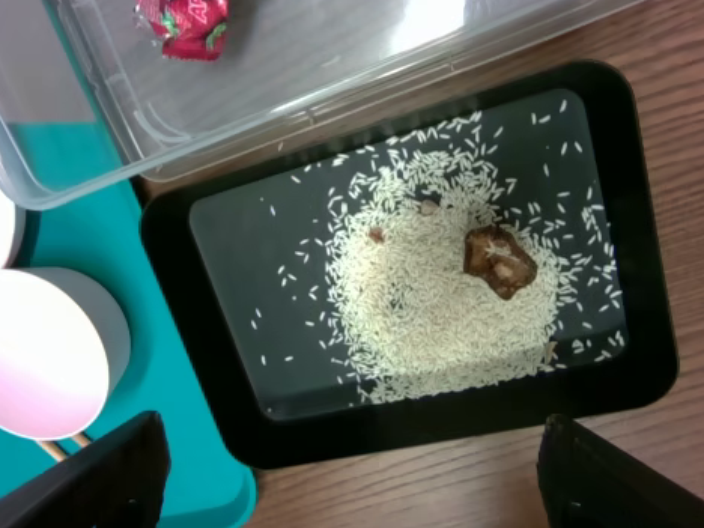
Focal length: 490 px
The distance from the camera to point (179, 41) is 24cm.
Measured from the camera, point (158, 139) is 30cm away.
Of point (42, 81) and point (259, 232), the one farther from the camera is point (259, 232).
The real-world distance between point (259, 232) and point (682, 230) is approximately 25cm.
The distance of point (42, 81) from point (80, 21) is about 6cm.
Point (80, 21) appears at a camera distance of 29cm.
